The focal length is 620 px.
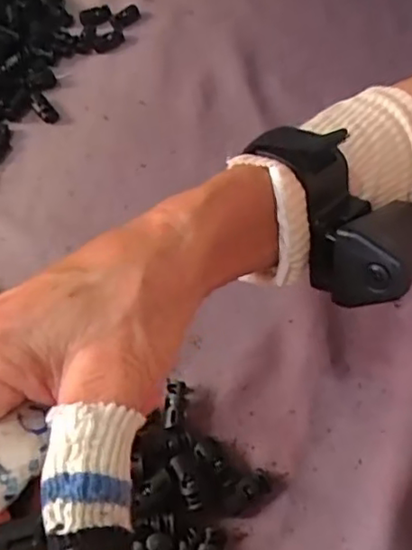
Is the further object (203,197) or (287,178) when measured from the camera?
(287,178)

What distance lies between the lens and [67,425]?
0.19 metres

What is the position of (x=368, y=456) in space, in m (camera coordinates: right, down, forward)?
(0.092, 0.101, 0.365)

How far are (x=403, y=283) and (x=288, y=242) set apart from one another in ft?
0.16

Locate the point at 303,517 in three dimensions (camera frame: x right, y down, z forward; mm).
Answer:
(52, 127, 351)

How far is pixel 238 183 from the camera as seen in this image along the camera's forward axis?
24.8cm

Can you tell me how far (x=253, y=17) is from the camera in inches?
21.60

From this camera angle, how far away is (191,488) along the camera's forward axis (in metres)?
0.34

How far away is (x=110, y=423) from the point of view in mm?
187

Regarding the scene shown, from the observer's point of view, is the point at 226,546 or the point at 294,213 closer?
the point at 294,213

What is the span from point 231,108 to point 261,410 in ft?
0.79

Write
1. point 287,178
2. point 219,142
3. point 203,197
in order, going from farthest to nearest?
point 219,142
point 287,178
point 203,197

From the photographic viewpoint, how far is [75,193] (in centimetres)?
44.5

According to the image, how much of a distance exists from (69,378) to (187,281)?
0.05 m

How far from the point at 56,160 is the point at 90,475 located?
12.88 inches

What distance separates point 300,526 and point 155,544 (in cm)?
7.7

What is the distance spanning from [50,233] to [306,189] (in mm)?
218

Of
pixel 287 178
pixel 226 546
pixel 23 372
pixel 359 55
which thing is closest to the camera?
pixel 23 372

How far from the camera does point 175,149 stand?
0.47 metres

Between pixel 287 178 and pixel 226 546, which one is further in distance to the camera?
pixel 226 546

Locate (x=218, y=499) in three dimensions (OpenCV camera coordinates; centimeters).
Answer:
(0.7, 11.6, 34.8)

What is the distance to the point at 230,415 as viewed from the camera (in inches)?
14.87

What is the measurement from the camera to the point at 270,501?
0.35 m
